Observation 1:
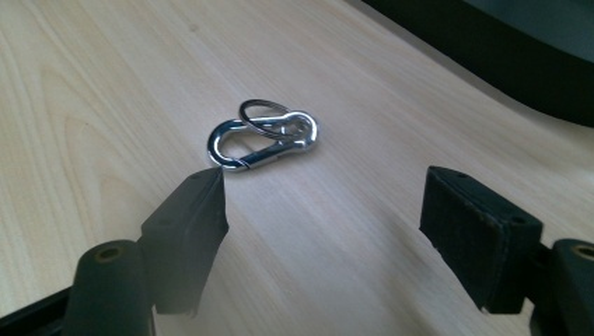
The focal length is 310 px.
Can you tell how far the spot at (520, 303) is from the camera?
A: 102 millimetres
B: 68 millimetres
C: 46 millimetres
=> B
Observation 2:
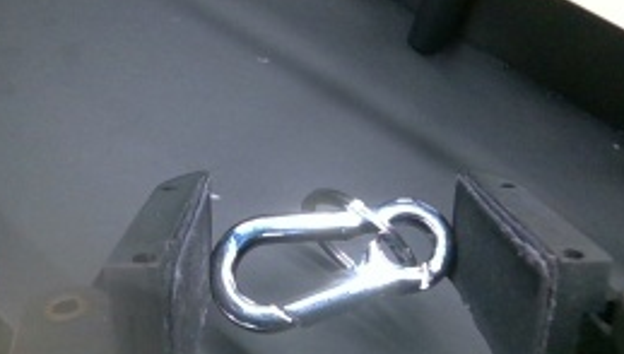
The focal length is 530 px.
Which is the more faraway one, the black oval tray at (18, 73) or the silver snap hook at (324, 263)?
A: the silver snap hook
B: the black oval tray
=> B
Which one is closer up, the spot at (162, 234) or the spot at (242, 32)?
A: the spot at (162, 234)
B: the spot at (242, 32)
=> A
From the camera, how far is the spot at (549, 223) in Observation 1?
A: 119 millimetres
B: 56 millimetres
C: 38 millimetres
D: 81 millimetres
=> A
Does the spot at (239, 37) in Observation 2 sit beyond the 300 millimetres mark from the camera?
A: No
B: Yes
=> A
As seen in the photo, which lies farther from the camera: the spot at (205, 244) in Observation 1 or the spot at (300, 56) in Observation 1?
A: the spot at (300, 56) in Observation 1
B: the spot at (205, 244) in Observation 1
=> A
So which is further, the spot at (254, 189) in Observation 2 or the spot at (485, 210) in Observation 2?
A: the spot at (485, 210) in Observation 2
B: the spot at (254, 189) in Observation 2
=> B
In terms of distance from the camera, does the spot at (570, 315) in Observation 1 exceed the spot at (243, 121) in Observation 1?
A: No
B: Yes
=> A
